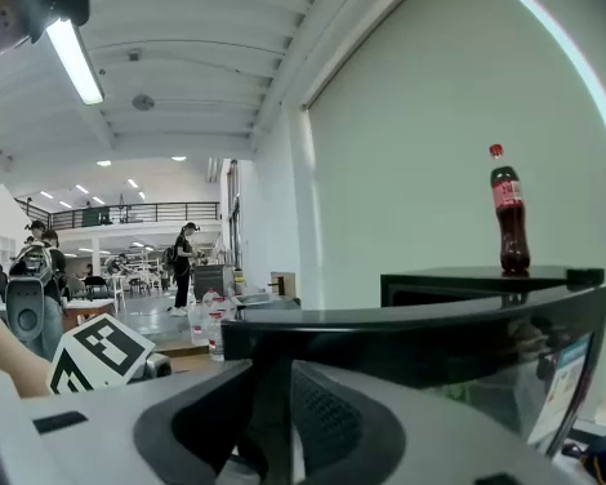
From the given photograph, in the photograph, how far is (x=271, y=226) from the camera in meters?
2.134

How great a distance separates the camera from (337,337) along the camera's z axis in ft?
0.325

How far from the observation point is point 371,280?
120.4 cm

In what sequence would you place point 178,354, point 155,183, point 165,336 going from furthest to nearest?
point 155,183 → point 165,336 → point 178,354

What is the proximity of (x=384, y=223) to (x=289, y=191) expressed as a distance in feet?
2.980

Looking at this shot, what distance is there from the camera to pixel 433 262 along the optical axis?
33.95 inches

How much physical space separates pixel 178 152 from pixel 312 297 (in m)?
2.452

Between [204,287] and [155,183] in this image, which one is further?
[155,183]

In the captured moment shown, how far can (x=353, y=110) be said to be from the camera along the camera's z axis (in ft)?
4.146

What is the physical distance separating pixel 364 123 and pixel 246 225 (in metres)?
2.436

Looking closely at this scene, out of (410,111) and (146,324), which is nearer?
(410,111)

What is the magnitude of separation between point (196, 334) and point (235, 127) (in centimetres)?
266.3

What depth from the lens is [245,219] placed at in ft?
10.716

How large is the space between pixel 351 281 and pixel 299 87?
68.00 inches

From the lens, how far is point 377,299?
1.157m

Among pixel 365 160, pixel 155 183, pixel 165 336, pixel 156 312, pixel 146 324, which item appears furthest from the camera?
pixel 155 183

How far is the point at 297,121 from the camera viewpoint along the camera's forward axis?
173.9 cm

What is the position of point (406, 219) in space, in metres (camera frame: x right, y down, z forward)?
(0.547, -0.126, 0.996)

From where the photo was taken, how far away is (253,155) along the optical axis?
2666mm

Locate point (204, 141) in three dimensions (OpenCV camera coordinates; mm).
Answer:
(-1291, -1425, 2329)

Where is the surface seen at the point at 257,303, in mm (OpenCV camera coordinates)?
(-340, 461, 1385)

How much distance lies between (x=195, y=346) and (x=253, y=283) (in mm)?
1333

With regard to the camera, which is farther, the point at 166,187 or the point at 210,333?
the point at 166,187
